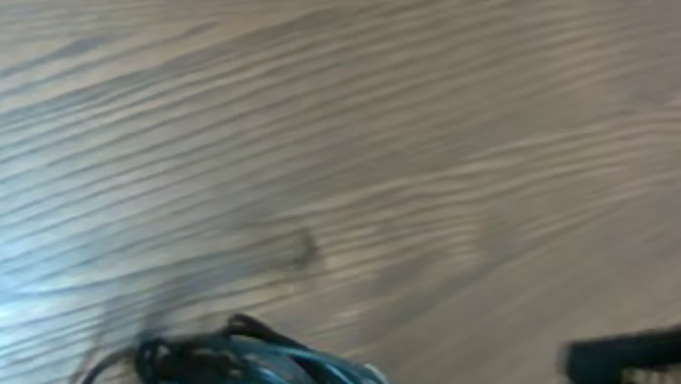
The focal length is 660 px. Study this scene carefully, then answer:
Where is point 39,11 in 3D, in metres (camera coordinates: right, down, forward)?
(-0.157, -0.095, 0.333)

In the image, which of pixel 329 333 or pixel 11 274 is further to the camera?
pixel 329 333

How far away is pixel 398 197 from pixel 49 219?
22.6 centimetres

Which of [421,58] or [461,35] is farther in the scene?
[461,35]

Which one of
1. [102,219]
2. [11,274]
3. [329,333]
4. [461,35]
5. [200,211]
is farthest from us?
[461,35]

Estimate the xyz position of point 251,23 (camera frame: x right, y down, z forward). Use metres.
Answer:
(-0.056, -0.103, 0.413)

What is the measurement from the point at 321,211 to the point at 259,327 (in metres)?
0.085

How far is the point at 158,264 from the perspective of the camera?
0.336m

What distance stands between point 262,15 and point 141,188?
14.3 centimetres

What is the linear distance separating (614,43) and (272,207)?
400mm

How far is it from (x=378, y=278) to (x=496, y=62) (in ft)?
0.706

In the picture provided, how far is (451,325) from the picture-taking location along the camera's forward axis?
0.445 metres

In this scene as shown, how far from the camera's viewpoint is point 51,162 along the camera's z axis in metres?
0.316

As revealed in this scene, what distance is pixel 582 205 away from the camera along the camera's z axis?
0.556 m

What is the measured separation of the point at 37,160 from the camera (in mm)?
312

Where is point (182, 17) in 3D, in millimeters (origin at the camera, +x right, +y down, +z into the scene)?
(-93, -101, 384)

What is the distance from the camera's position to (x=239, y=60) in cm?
39.9

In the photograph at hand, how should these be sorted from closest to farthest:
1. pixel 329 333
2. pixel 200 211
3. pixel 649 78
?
pixel 200 211, pixel 329 333, pixel 649 78

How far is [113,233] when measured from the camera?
0.326 metres

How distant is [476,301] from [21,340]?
297mm

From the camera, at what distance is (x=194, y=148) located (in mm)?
367

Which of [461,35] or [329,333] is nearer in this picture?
[329,333]

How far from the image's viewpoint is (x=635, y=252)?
0.581 meters
